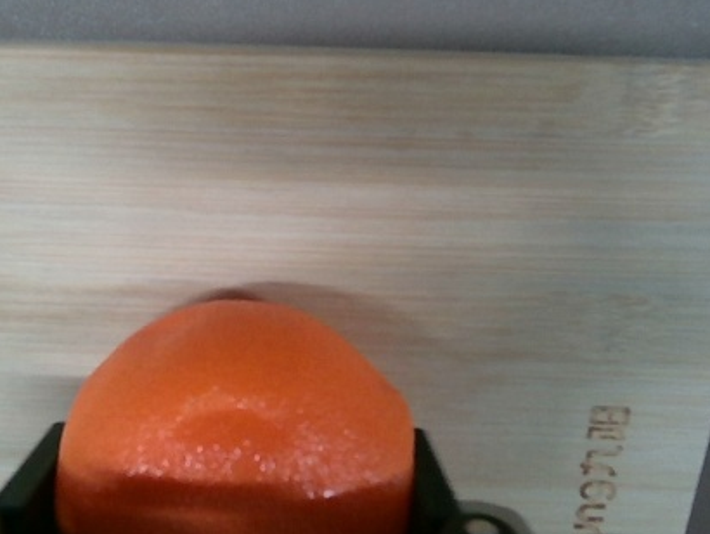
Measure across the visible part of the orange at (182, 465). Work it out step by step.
Physical span ≈ 6.6 cm
Opposite edges: (59, 465), (411, 465)
Apparent span = 411 − 59 = 352 px
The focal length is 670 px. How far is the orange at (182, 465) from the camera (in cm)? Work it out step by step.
Depth = focal length × physical span / apparent span = 670 × 6.6 / 352 = 12.6 cm
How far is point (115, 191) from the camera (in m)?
0.157
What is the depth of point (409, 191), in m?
0.155
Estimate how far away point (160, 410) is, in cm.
11.9
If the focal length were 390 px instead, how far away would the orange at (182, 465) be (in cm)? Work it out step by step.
Depth = focal length × physical span / apparent span = 390 × 6.6 / 352 = 7.3 cm
